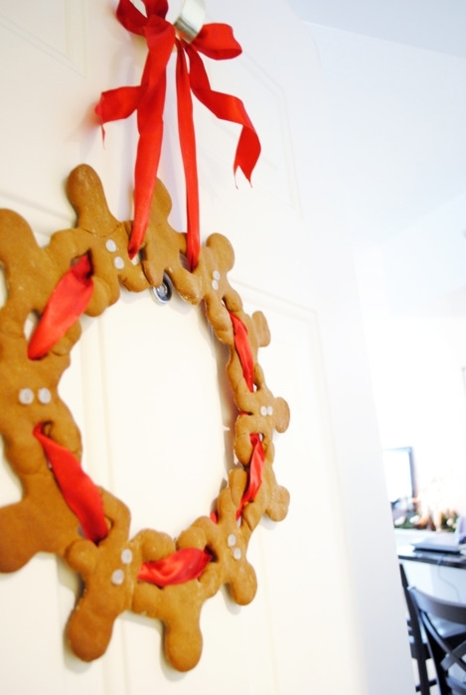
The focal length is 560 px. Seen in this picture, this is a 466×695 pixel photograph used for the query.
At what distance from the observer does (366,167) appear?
96.3 inches

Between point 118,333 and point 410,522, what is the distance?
3825mm

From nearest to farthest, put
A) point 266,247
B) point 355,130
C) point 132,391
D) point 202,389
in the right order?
point 132,391 < point 202,389 < point 266,247 < point 355,130

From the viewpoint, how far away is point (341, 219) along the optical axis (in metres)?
0.98

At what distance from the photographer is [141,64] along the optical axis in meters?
0.59

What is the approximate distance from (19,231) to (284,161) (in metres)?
0.56

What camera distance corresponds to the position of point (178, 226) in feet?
1.96

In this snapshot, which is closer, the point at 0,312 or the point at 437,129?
the point at 0,312

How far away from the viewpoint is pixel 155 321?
530 millimetres

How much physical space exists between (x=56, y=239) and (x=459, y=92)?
1985 millimetres

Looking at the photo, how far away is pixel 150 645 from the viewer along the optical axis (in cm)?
44

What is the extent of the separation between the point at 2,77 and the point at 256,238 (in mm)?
364

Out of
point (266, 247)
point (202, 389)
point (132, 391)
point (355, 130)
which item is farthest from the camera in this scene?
point (355, 130)

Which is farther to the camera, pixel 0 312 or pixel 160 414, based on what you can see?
pixel 160 414

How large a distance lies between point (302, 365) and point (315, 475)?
145 millimetres

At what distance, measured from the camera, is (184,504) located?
0.51 metres

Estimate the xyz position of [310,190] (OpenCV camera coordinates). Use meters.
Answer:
(0.13, -0.25, 0.91)

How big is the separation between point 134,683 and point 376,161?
7.70 feet

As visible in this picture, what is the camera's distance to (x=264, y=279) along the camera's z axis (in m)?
0.72

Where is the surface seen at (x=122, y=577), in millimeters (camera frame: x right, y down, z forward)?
(-79, 164, 402)

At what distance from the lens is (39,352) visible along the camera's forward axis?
39 centimetres

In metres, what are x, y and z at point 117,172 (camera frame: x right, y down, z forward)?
(-0.11, -0.16, 0.53)

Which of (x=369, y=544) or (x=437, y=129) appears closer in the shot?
(x=369, y=544)
